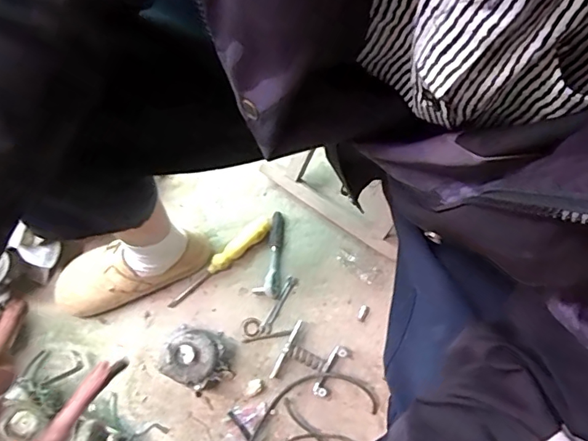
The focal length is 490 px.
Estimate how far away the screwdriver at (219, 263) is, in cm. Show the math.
Edges: (167, 305), (272, 221)
True size across the view ≈ 22.3 cm
Apparent size = √((272 − 167)² + (305 − 221)²) = 134 px
Depth = focal length × true size / apparent size = 490 × 22.3 / 134 = 81.5 cm
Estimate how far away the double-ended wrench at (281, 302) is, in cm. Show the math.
Edges: (293, 277), (262, 334)
True size across the view ≈ 10.7 cm
Apparent size = √((293 − 262)² + (334 − 277)²) = 65 px
Depth = focal length × true size / apparent size = 490 × 10.7 / 65 = 80.7 cm
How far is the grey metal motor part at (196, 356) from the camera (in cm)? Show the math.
Edges: (168, 339), (231, 374)
True size across the view ≈ 11.0 cm
Apparent size = √((231 − 168)² + (374 − 339)²) = 72 px
Depth = focal length × true size / apparent size = 490 × 11.0 / 72 = 74.9 cm
